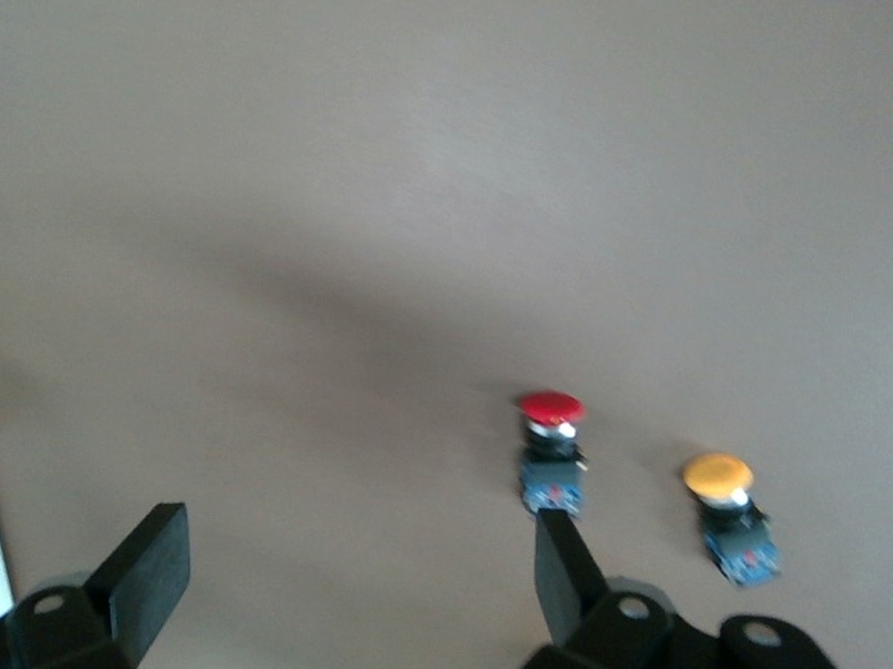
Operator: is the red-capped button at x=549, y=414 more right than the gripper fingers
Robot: yep
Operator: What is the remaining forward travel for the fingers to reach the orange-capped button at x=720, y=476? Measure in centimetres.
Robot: 20.7 centimetres
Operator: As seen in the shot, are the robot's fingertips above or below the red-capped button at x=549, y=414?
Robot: below
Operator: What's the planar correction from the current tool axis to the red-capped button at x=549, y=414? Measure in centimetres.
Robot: right: 10.1 centimetres, down: 3.0 centimetres
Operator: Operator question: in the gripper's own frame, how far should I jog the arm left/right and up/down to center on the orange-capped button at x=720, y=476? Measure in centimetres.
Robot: right: 21.6 centimetres, down: 7.5 centimetres
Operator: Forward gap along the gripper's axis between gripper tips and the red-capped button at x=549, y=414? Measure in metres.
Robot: 0.201 metres
